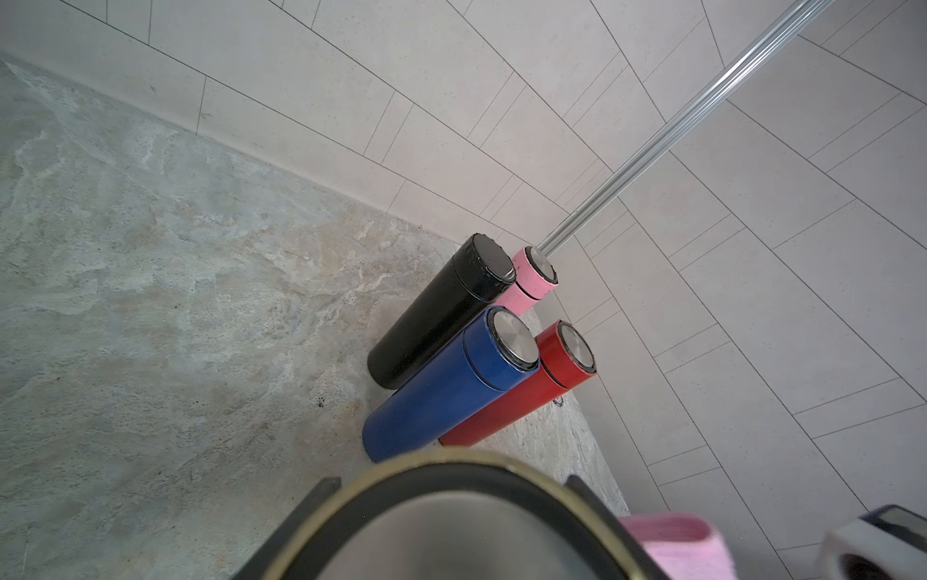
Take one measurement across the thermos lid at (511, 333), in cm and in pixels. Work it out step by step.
Physical size ≈ 5.3 cm
Edge pixels: (499, 308), (529, 368)
Size in the image = √((529 − 499)² + (368 − 308)²) = 67 px
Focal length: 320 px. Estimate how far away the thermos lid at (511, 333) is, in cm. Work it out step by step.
Depth = focal length × physical size ÷ size in the image = 320 × 5.3 ÷ 67 = 25.3 cm
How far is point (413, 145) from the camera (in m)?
0.604
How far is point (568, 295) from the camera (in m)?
0.850
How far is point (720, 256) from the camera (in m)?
0.635
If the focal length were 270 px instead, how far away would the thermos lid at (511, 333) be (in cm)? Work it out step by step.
Depth = focal length × physical size ÷ size in the image = 270 × 5.3 ÷ 67 = 21.4 cm
